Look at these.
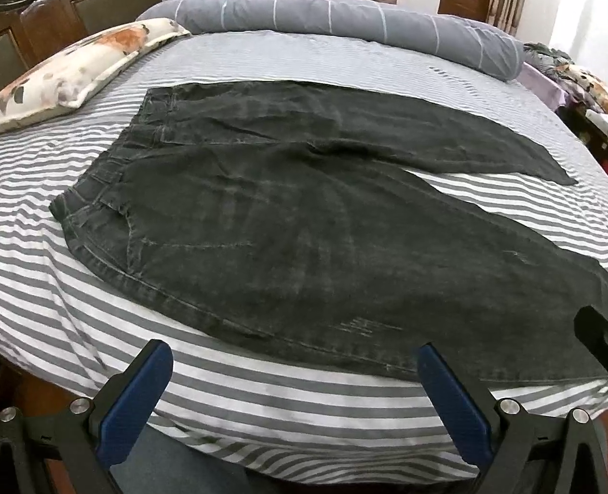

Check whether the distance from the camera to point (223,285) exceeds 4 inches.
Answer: yes
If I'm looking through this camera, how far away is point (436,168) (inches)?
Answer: About 14.0 inches from the camera.
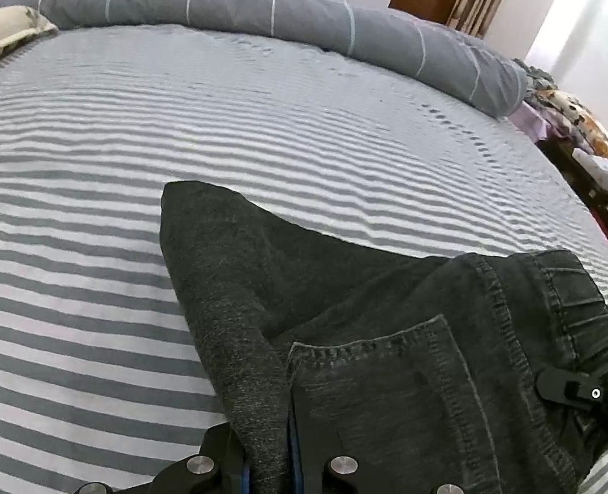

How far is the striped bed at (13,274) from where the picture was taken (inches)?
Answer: About 6.3 inches from the camera.
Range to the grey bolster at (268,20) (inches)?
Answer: Depth: 27.7 inches.
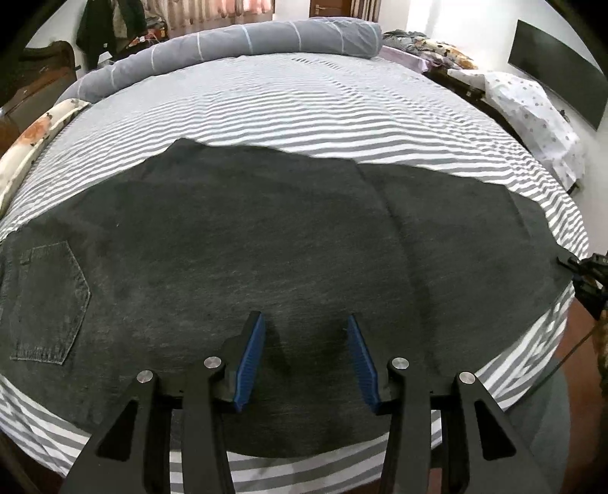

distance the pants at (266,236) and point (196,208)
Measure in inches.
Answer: My estimate is 2.5 inches.
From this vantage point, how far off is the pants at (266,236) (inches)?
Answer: The pants at (266,236) sits about 6.4 inches away.
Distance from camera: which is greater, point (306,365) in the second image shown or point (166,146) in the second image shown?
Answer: Farther: point (166,146) in the second image shown
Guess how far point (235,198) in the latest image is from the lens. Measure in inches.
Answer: Close to 7.1 inches.
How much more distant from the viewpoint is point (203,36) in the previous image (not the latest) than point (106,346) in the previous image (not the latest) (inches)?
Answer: Roughly 17.9 inches.
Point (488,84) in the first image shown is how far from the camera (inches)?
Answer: About 29.3 inches.
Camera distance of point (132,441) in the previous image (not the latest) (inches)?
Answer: It's roughly 4.9 inches from the lens.
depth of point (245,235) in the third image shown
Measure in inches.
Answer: 6.4 inches from the camera.
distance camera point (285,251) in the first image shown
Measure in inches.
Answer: 9.9 inches or so.
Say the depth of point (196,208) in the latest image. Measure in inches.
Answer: 6.7 inches.
